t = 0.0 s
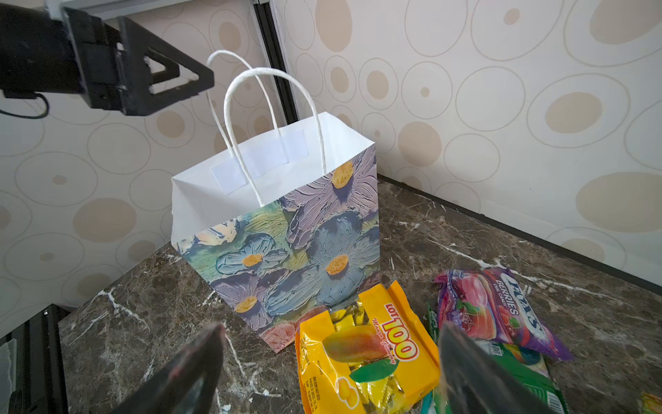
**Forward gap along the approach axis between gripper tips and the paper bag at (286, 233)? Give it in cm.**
13.8 cm

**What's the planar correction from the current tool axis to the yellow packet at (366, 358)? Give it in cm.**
right by 4.8 cm; down by 21.3 cm

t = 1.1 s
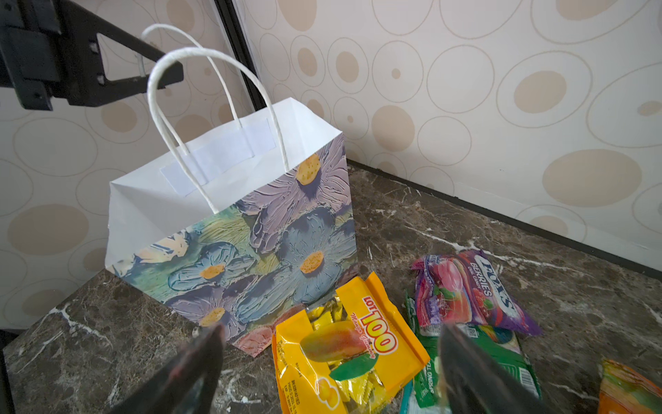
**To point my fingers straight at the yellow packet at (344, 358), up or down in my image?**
down

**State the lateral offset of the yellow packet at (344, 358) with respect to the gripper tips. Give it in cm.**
right by 1.9 cm

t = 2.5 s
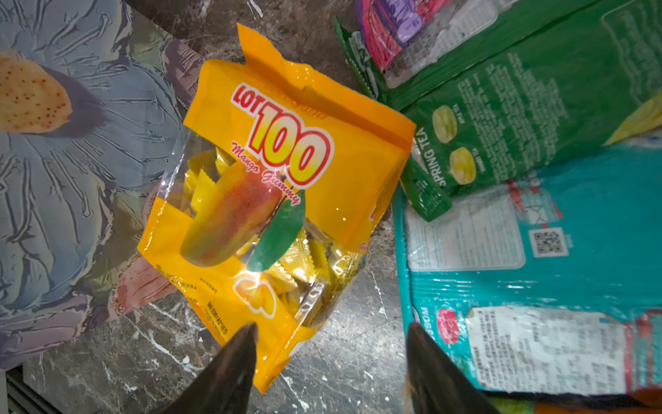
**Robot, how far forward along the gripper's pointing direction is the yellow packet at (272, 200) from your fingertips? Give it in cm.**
5.8 cm

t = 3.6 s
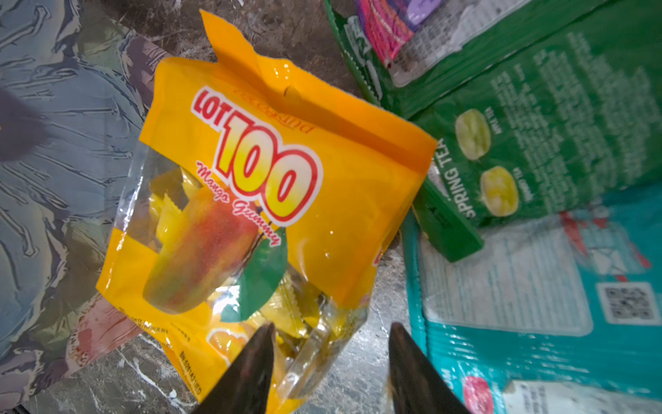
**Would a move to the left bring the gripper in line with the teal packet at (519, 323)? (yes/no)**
no

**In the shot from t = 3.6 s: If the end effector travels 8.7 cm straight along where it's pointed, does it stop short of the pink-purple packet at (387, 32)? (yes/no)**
no

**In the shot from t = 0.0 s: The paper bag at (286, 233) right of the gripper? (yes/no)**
no

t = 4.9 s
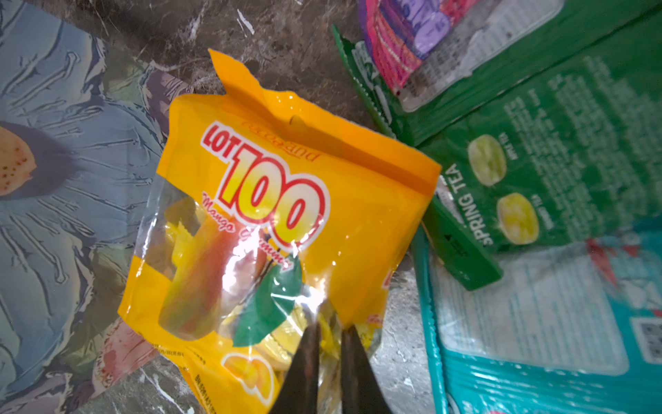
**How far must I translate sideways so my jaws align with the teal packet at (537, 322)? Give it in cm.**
right by 8.0 cm

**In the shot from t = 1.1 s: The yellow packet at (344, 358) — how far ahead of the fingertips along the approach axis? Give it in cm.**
11.6 cm

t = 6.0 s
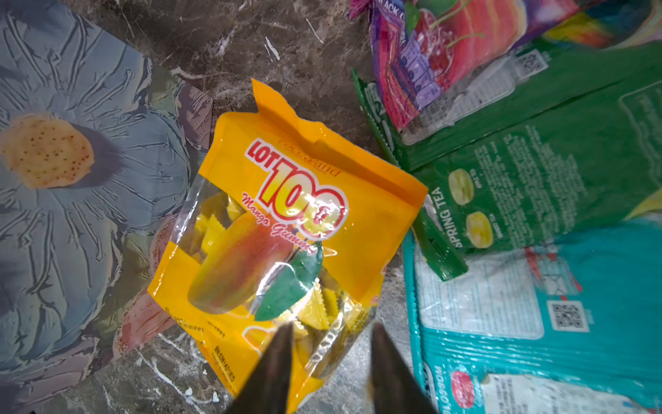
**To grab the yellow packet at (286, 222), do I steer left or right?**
left

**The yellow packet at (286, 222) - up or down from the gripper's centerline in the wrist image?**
up

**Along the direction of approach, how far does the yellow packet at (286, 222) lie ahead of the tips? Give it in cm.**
4.9 cm

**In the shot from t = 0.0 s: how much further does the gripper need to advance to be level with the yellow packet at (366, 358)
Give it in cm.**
12.2 cm

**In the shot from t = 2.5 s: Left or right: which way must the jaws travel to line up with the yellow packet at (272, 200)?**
left

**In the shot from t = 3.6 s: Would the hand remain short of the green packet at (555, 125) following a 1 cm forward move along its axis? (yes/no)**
yes

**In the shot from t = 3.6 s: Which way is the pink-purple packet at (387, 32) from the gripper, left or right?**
right

